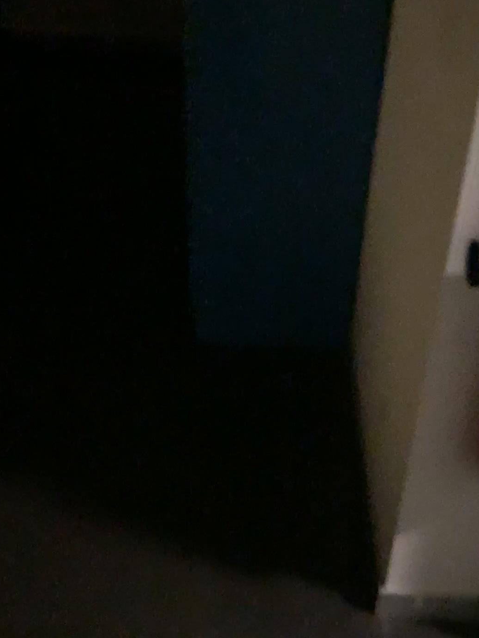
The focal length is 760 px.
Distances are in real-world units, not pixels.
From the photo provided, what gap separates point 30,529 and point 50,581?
162 millimetres

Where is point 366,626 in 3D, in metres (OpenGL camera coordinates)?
(0.26, -0.64, -1.59)

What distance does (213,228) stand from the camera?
7.15ft

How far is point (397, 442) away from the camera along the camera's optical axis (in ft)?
5.11

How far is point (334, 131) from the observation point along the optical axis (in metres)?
1.99

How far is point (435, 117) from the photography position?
1255mm

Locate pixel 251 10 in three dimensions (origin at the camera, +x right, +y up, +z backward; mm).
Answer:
(30, 753, -1825)

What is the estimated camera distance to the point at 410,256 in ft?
4.80

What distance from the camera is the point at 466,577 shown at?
5.12 ft

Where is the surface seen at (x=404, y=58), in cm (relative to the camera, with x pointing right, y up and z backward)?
(35, 56, -160)

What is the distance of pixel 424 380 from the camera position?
4.30 feet

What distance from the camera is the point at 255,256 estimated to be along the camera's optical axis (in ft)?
7.30

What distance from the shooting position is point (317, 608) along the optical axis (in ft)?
5.32
